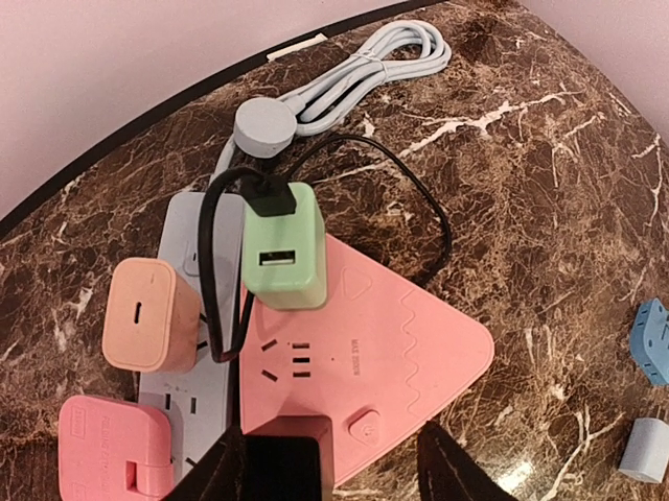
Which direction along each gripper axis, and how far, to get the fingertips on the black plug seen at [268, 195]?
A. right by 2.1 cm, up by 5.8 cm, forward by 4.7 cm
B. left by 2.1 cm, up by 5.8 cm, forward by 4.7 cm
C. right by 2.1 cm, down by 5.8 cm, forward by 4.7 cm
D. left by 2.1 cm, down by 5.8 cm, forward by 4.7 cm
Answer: B.
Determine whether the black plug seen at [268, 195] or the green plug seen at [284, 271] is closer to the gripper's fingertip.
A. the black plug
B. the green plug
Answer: B.
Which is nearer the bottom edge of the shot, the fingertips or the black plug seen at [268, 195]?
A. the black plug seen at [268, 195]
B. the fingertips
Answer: B.
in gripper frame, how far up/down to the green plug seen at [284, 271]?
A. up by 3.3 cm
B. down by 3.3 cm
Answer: A.
